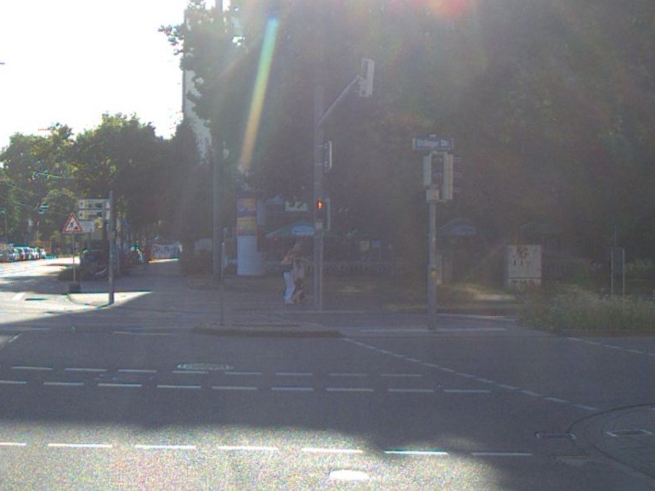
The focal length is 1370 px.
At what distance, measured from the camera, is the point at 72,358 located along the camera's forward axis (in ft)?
64.0

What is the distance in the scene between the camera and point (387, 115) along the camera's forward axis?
44179mm

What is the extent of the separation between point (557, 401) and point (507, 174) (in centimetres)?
3255

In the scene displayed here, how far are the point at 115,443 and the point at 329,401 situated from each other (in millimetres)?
4127

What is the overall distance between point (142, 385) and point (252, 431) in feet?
14.0

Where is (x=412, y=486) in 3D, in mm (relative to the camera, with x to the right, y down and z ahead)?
(587, 1599, 9645)

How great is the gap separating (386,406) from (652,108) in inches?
1506

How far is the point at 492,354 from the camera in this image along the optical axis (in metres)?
20.9

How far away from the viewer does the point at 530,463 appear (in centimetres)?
1100

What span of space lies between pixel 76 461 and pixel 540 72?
3394 centimetres

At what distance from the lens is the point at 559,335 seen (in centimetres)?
2430

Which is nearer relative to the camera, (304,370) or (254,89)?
(304,370)

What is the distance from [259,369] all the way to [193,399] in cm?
363

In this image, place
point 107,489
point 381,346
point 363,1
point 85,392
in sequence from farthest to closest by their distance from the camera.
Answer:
point 363,1, point 381,346, point 85,392, point 107,489

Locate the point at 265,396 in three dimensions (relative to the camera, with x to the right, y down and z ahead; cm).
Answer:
(-70, 161, 1543)

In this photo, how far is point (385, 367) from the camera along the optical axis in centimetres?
1916

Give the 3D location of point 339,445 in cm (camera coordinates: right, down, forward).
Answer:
(10, 160, 1153)

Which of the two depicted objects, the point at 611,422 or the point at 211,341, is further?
the point at 211,341

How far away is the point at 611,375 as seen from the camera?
18340mm

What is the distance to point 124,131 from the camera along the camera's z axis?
75.6m

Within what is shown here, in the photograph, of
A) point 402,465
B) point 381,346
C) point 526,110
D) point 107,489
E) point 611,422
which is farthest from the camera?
point 526,110

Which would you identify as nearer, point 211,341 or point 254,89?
point 211,341

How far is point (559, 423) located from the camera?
1360 cm
